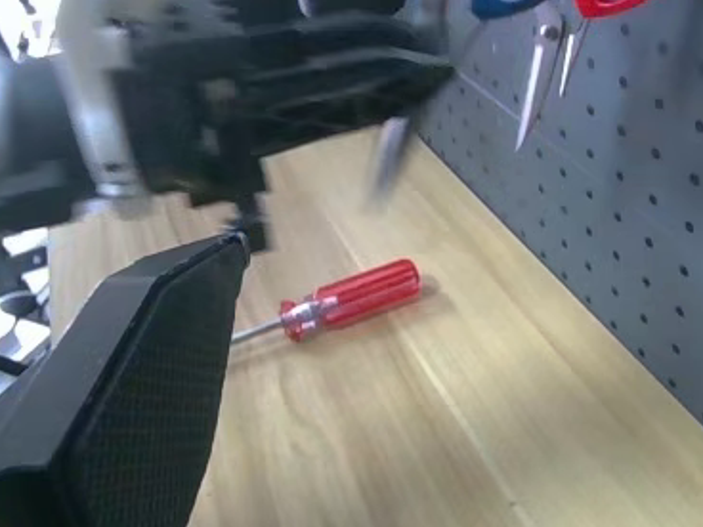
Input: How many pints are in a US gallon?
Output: There are 8 pints in a US gallon.
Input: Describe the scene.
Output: A screwdriver with a red handle lies on a light wooden surface, partly hidden by dark gripper parts in the foreground. A grey pegboard stands along the right side, with blue and red handled tools that have metal blades near the top.
Input: I want to know how far the surface at (x=440, y=331) is from the camera. (in centimetres)
Output: 42.3 cm.
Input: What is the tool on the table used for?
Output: Turning screws
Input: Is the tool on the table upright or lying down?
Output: It is lying down on its side.
Input: What's the distance between the surface at (x=319, y=170) and the red-handled screwdriver at (x=339, y=300)? (in centimetres)
Output: 17.0 cm.
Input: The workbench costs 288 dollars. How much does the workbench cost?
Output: The workbench costs 288 dollars.
